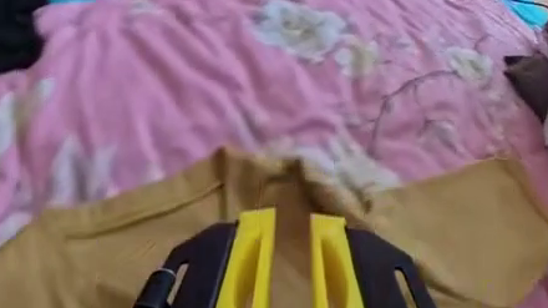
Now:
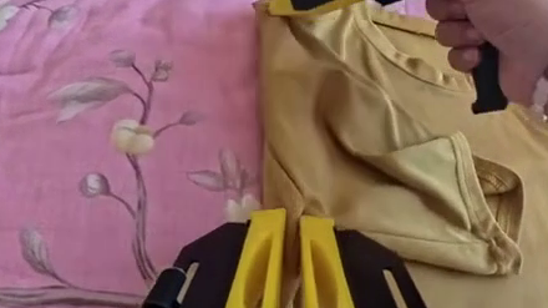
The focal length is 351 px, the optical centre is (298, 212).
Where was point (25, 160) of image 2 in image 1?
out of view
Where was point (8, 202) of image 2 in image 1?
out of view
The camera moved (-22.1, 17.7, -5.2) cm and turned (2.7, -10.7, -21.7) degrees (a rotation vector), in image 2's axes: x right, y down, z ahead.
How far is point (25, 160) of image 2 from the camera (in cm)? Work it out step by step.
Same point in image 1: out of view, so can't triangulate
Estimated depth ≈ 18.3 cm
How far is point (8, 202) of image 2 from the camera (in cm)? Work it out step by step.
Same point in image 1: out of view, so can't triangulate
Estimated depth ≈ 16.9 cm
